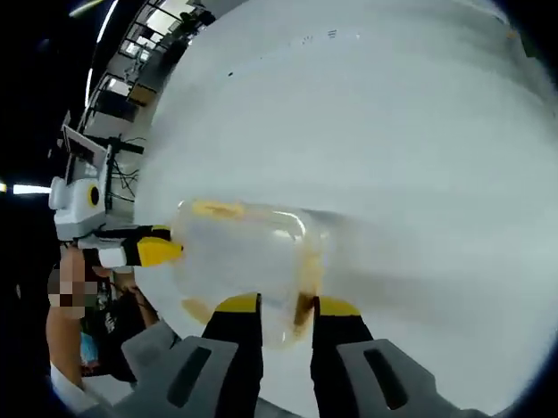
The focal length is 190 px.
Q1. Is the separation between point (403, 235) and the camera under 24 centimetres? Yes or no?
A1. yes

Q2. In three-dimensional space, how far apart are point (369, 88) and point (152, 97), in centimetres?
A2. 550.2 centimetres

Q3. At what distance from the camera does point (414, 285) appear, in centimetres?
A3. 12.5 centimetres

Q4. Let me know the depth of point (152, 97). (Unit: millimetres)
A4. 3448 millimetres

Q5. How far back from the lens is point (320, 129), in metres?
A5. 0.190 metres

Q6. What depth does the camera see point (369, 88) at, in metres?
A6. 0.162 metres

